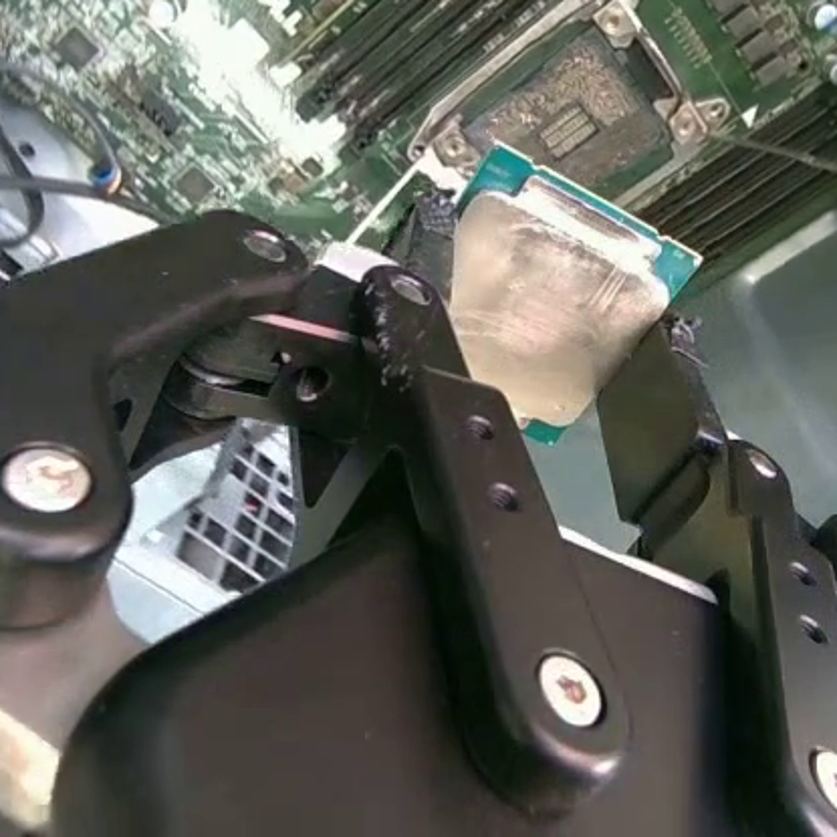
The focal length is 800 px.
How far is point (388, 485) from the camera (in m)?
0.09
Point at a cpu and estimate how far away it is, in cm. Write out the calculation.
Position in the image: (545, 305)
Endpoints: (456, 220), (626, 354)
Size in pixels = √((626 - 456)² + (354 - 220)²) = 216 px
Actual size ≈ 4.1 cm
Depth = focal length × actual size / size in pixels = 800 × 4.1 / 216 = 15.2 cm
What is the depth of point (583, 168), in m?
0.30
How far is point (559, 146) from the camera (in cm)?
29.3
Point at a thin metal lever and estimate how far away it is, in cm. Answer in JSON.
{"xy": [795, 156], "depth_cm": 29.9}
